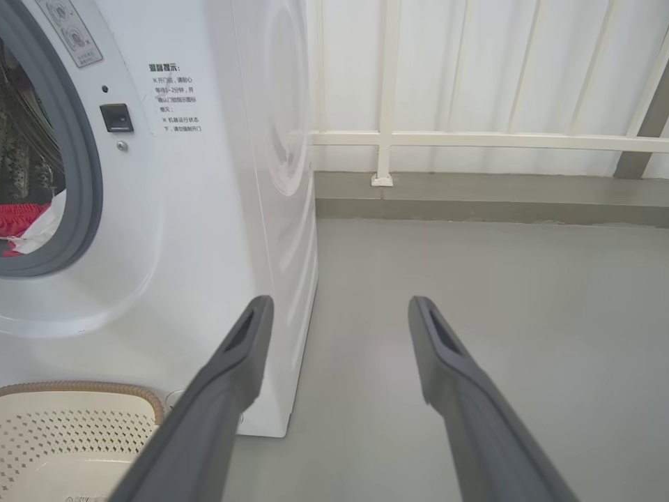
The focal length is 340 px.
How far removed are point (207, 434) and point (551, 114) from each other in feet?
4.80

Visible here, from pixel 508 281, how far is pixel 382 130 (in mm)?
635

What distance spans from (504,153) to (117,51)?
135.3 centimetres

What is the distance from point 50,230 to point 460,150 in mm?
1293

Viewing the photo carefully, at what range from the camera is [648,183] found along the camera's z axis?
4.194 ft

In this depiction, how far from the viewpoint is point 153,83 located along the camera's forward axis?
0.828 ft

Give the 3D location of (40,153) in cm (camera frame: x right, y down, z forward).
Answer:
(-59.1, -19.6, 67.3)

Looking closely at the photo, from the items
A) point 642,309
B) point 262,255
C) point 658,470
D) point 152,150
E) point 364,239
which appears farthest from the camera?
point 364,239

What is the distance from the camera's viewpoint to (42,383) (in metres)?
0.45

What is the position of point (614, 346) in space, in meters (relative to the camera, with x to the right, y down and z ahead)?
(0.579, 0.197, 0.690)

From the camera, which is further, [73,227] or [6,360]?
[6,360]

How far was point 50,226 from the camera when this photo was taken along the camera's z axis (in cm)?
38.9

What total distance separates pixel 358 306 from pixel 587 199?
35.64 inches

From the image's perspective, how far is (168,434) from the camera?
0.195 feet

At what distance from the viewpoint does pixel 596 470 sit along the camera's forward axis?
479 mm

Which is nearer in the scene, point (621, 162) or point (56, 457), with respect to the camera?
point (56, 457)

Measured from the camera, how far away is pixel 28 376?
460 mm

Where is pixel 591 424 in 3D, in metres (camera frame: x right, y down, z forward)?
(0.428, 0.289, 0.543)

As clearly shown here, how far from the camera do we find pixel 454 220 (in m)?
1.18

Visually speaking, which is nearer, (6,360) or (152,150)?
(152,150)

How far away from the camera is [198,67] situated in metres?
0.25

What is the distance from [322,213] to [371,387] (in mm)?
722

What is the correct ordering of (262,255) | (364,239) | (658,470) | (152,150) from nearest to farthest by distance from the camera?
1. (152,150)
2. (262,255)
3. (658,470)
4. (364,239)
